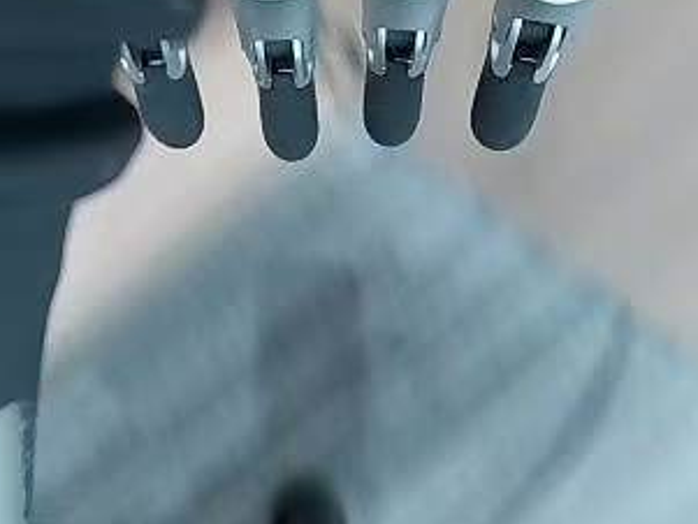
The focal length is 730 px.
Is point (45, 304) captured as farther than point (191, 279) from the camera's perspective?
No

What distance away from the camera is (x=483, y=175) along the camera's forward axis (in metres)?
0.73

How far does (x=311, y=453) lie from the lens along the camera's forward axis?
2.113 ft

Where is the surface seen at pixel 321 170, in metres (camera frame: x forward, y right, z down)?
(0.732, -0.029, -0.091)

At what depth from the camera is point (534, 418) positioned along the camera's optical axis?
0.66 meters

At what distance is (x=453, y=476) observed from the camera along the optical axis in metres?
0.64

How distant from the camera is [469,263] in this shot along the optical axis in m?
0.70

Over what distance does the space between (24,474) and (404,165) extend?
672 mm

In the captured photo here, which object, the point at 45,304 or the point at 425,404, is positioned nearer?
the point at 45,304

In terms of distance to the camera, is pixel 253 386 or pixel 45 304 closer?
pixel 45 304

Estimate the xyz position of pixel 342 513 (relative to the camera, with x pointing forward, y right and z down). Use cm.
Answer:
(62.9, -0.7, 21.9)

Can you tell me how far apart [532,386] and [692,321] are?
0.496 ft

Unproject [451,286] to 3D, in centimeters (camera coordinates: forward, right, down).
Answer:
(69.4, 9.3, 2.3)

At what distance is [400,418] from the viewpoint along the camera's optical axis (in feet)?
2.15

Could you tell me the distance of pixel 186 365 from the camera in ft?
2.18

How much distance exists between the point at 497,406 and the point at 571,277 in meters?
0.14

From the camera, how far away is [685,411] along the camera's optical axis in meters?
0.66

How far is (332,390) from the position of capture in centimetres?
66.1

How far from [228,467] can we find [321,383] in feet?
0.37

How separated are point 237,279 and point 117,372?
0.474 feet

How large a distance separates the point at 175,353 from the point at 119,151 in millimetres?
636
